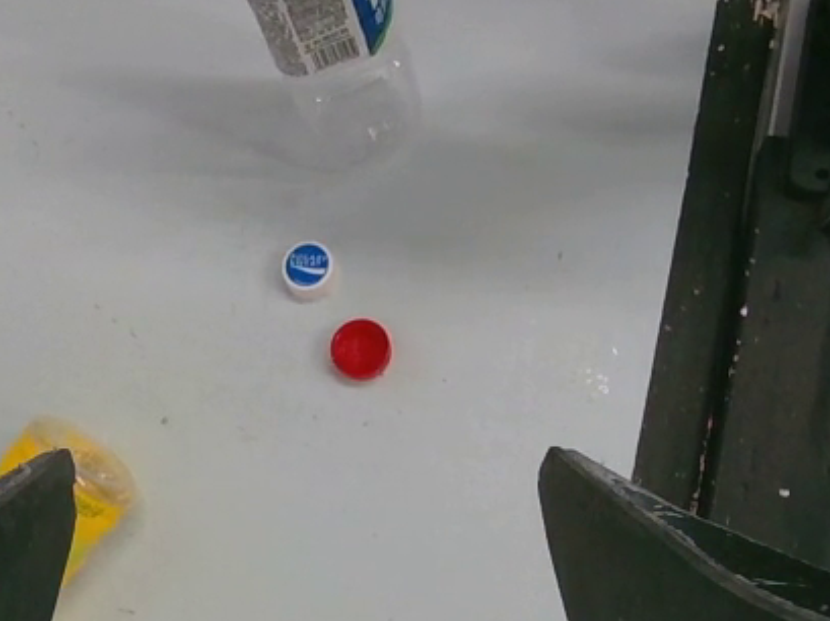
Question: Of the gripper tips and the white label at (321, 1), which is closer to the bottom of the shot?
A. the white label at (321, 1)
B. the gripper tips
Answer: B. the gripper tips

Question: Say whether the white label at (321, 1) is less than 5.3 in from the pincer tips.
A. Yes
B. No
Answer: B. No

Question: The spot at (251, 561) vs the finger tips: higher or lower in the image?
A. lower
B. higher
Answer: A. lower

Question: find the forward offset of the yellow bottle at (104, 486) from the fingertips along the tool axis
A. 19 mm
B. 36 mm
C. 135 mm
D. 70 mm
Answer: C. 135 mm

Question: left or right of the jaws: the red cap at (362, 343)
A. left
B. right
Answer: B. right

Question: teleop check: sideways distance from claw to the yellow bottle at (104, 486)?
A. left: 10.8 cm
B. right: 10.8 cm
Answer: A. left: 10.8 cm

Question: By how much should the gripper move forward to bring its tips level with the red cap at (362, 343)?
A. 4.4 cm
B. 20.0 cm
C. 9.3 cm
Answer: B. 20.0 cm

